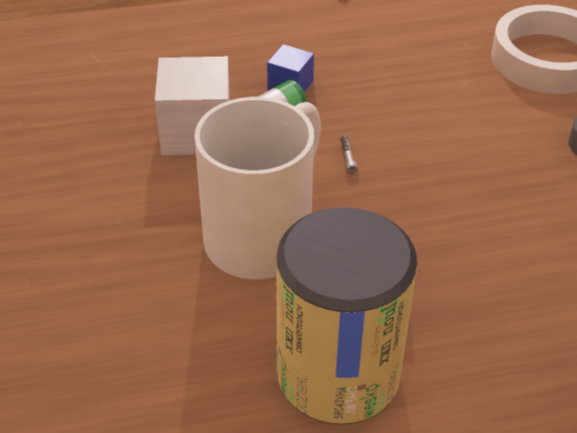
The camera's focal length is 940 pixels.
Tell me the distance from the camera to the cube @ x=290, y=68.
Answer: About 744 millimeters.
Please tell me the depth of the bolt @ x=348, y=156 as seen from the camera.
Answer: About 702 millimeters.
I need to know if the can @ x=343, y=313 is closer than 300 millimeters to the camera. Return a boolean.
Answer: False
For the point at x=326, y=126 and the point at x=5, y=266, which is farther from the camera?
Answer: The point at x=326, y=126.
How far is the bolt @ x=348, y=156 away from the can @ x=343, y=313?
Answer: About 249 millimeters.
